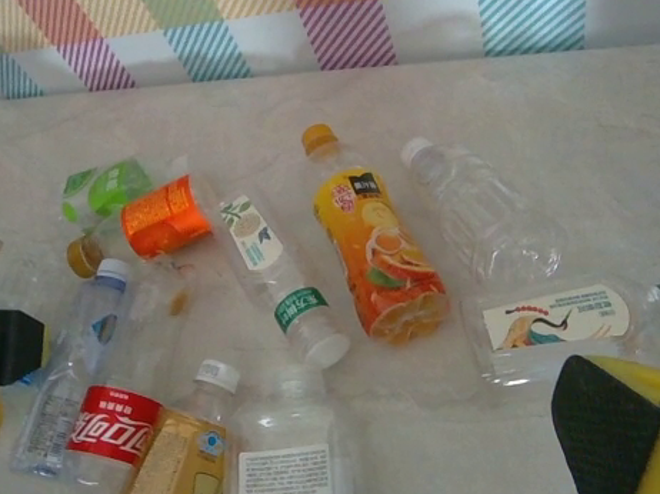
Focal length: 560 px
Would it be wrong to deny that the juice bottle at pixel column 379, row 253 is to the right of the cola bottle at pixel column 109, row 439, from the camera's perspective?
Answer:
yes
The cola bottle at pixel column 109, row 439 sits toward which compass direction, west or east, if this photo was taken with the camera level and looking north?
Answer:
west
